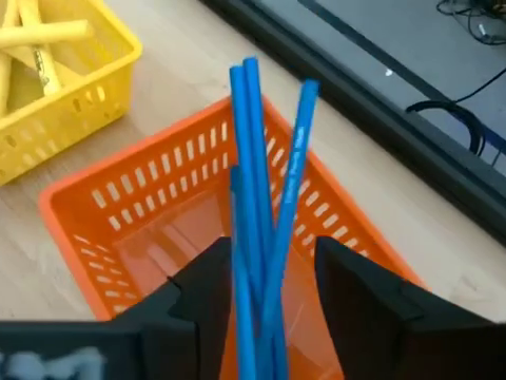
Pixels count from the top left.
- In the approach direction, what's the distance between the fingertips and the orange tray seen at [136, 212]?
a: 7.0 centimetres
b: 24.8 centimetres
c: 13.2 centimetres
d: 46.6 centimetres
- a
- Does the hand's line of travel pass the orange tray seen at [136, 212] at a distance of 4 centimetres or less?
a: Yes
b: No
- b
